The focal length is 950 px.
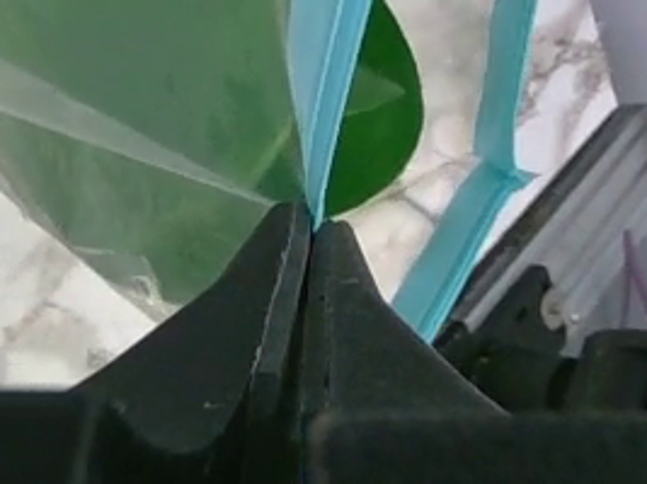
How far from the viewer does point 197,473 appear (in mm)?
49

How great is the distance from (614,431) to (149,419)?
0.047m

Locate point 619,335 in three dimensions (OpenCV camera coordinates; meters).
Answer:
(0.168, 0.052, 0.543)

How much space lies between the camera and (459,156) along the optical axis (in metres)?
0.602

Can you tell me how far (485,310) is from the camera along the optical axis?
63.5 centimetres

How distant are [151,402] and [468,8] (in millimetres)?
557

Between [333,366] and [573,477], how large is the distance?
0.055 meters

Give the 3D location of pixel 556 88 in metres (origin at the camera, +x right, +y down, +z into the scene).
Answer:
(0.171, -0.113, 0.684)

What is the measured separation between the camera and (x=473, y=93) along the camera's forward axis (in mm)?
609

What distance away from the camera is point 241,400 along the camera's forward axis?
0.259 ft

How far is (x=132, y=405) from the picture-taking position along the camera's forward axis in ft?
0.254

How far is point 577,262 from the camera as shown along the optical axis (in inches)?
28.19

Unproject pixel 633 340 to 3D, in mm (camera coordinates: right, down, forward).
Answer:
(173, 54, 534)

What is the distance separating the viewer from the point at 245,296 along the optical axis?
10.7 centimetres

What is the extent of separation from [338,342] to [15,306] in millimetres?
324

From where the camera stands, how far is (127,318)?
0.432 m
